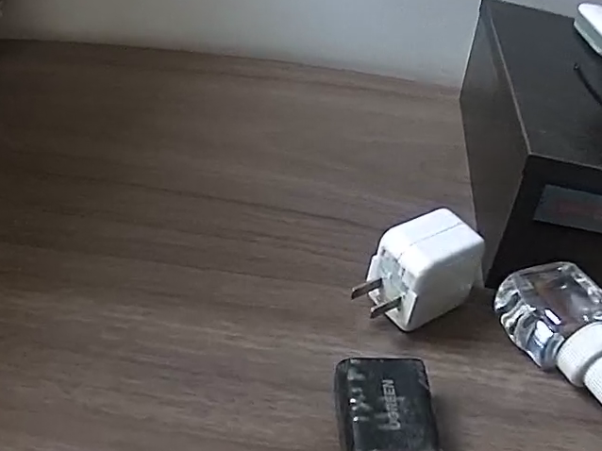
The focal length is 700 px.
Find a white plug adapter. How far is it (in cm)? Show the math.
Pixel: (427, 263)
Opposite edges: (395, 324), (454, 213)
Span in pixels = √((454 - 395)² + (324 - 213)²) = 126 px
Actual span ≈ 5.3 cm
Depth = focal length × actual span / span in pixels = 700 × 5.3 / 126 = 29.4 cm
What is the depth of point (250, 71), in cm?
45.4
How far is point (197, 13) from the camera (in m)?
0.46
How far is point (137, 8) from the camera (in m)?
0.46
